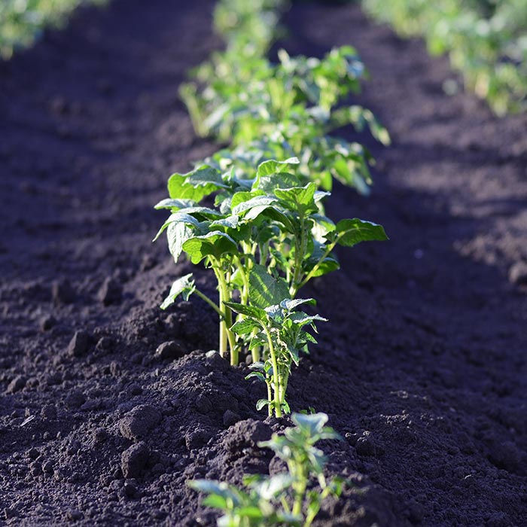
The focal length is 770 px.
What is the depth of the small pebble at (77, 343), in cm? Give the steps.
Edge pixels: (78, 330), (78, 356)
Actual size ~ 11.5 cm
Size in pixels = 356 - 330 = 26 px
Distance from the camera = focal length * actual size / size in pixels = 770 * 11.5 / 26 = 340.6 cm
